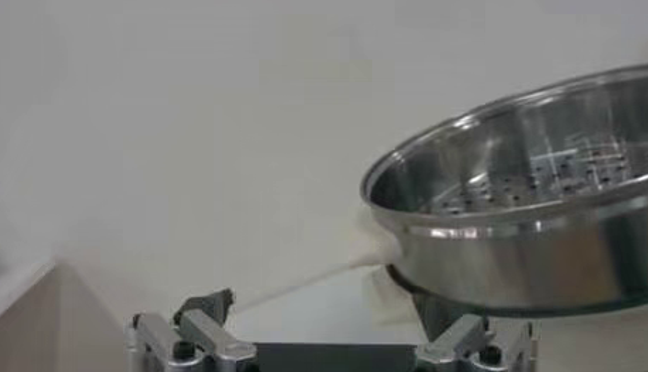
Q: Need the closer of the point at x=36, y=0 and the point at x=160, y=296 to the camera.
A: point at x=36, y=0
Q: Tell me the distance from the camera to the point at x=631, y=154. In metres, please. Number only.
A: 0.46
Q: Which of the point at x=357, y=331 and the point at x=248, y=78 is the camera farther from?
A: point at x=248, y=78
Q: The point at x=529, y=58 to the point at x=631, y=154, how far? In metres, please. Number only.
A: 0.29
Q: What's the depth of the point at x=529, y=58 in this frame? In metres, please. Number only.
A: 0.70
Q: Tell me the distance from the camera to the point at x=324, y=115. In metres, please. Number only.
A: 0.71
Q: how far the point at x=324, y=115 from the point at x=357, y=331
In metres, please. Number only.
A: 0.32
